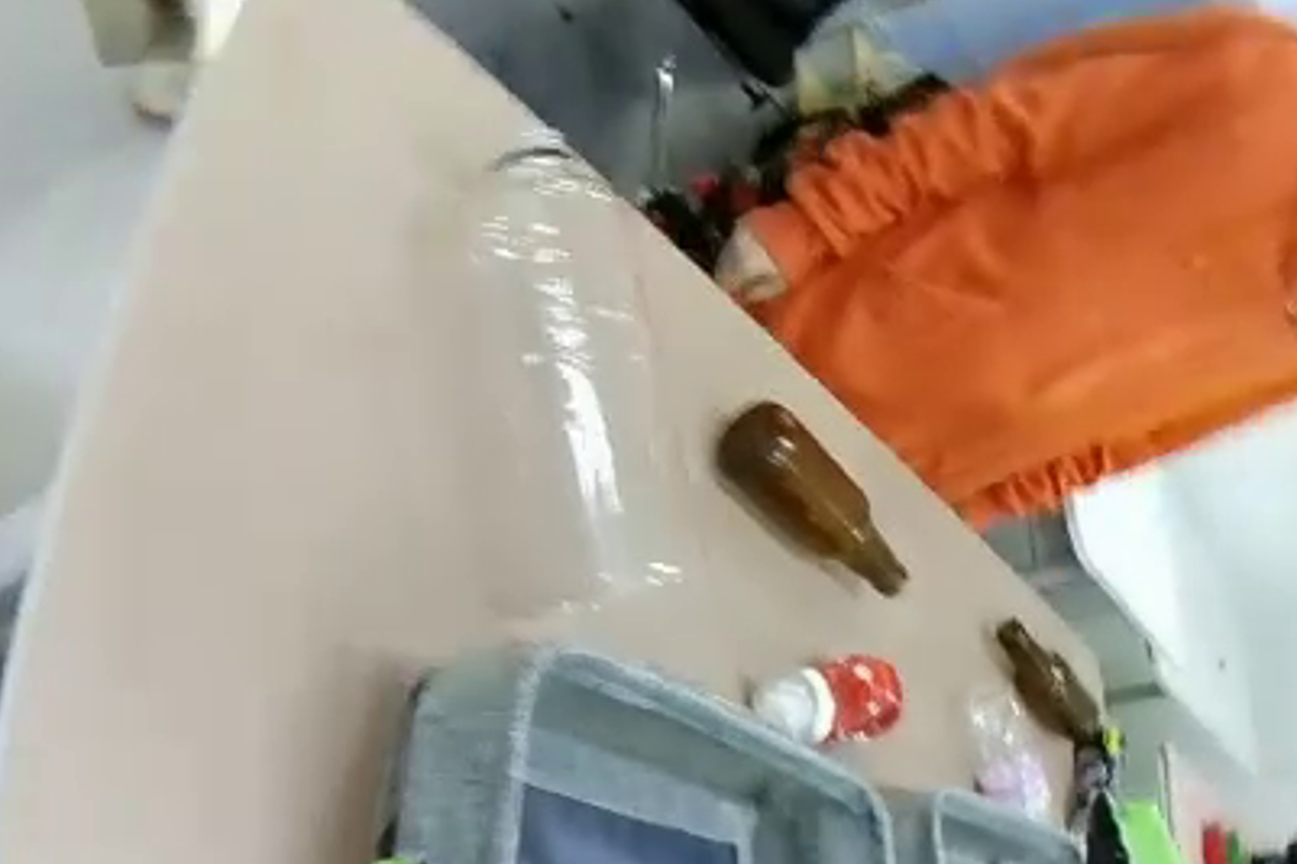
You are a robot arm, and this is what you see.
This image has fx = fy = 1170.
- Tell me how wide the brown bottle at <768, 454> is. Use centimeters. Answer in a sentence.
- In reality, the brown bottle at <768, 454> is 5 cm wide.
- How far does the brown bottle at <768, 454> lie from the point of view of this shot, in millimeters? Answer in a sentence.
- The brown bottle at <768, 454> is at a depth of 710 mm.
